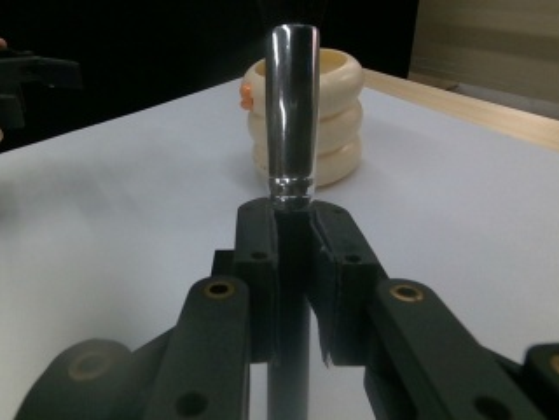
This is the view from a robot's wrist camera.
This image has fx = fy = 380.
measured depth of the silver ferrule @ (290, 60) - 78 millimetres
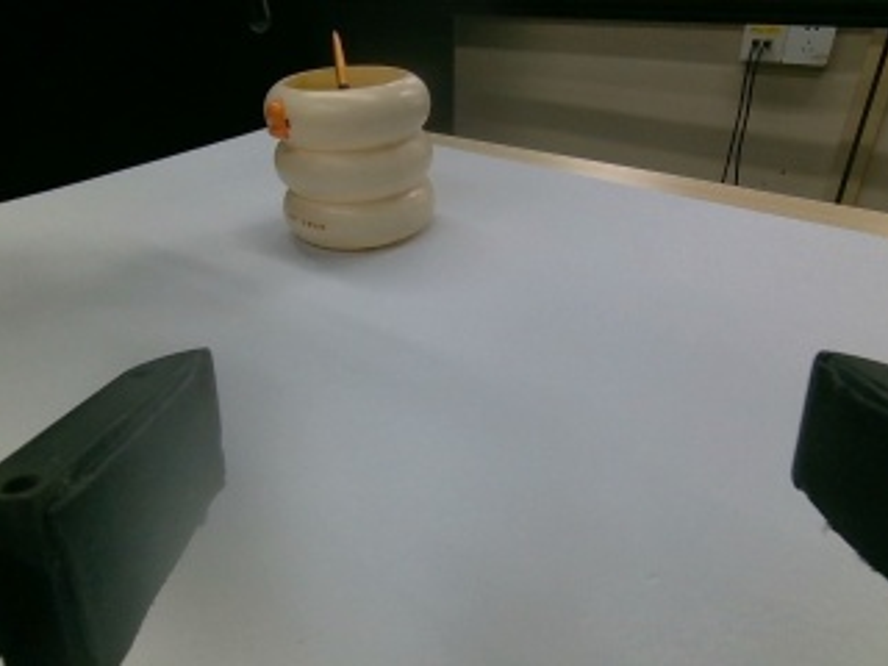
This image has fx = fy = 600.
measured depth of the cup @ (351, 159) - 355 millimetres
